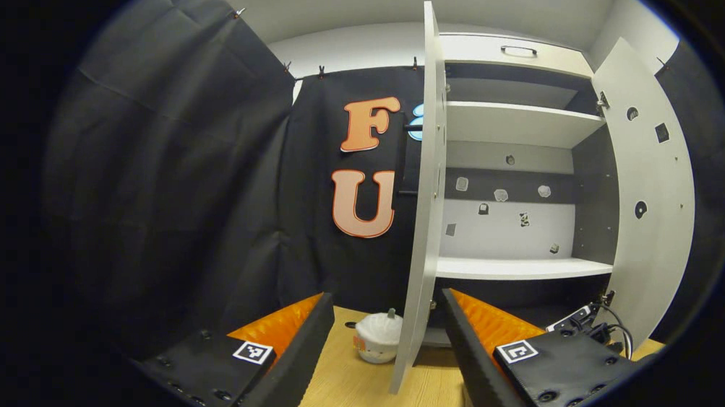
### Pick the farther one: the surface at x=515, y=32 or the surface at x=241, y=131. Format: JSON
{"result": "surface at x=515, y=32"}

### How much farther from the viewer is the pale shelves at x=514, y=123 than the surface at x=414, y=285, in m? Format: JSON
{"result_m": 0.278}

### i need the depth for the surface at x=287, y=294
Give it in m. Format: JSON
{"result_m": 1.071}

### Give the 3D distance separating the pale shelves at x=514, y=123 and the surface at x=359, y=95. Give it in m. Format: JSON
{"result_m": 0.893}

### Report the depth value at the surface at x=331, y=224. Give it in m. Format: JSON
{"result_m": 1.145}

### Estimate the camera's range to the surface at x=359, y=95. Give it in m. Format: JSON
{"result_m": 1.167}

